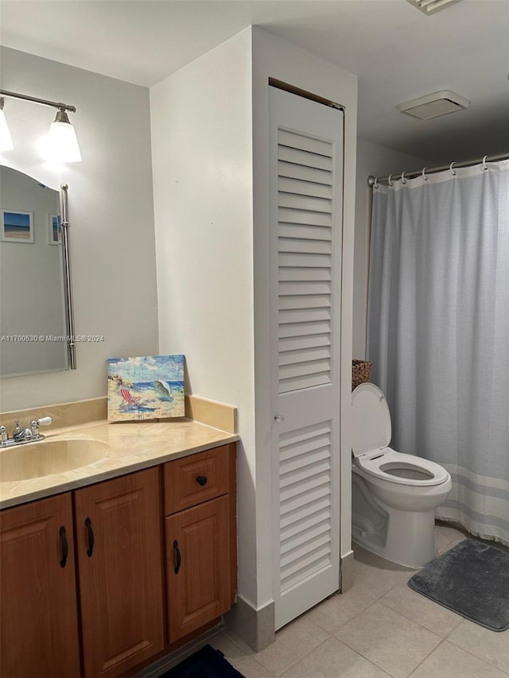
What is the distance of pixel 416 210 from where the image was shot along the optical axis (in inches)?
113

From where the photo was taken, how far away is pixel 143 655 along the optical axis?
1.67 meters

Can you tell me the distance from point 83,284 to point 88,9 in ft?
3.16

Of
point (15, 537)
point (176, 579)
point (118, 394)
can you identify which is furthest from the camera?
point (118, 394)

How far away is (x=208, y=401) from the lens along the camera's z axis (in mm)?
2016

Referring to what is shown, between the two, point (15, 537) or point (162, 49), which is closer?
point (15, 537)

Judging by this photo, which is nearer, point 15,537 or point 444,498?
point 15,537

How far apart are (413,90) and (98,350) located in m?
1.85

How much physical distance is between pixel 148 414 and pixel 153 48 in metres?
1.43

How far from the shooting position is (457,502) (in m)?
2.80

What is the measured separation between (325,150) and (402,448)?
1872 mm

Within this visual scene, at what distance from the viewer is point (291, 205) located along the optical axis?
1868mm

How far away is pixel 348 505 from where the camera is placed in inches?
87.9

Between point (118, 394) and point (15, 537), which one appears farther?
point (118, 394)

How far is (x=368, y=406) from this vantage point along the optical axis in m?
2.73

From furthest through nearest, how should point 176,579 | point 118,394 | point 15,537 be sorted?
point 118,394 > point 176,579 > point 15,537

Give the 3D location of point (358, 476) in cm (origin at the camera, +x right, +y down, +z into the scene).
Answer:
(57, 75, 264)

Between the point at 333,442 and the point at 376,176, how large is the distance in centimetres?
181

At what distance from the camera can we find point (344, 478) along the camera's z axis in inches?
86.6

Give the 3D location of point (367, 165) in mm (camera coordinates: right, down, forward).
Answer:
(703, -1083, 3023)

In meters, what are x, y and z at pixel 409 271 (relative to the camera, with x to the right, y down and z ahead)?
(0.93, -0.41, 2.90)

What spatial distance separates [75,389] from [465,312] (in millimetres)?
2068

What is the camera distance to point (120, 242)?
212 centimetres
